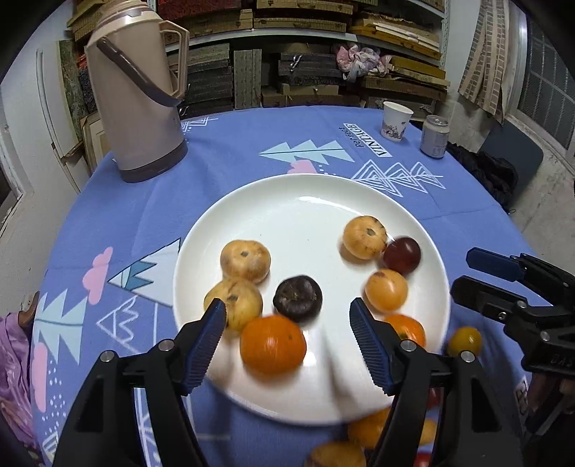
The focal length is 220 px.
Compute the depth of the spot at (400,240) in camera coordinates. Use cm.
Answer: 19 centimeters
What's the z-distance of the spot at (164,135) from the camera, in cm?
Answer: 31 centimeters
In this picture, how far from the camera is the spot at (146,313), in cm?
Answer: 18 centimeters
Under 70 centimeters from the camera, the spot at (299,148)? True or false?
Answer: True
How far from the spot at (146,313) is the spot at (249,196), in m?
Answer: 0.17 meters
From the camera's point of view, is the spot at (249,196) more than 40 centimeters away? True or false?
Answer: False
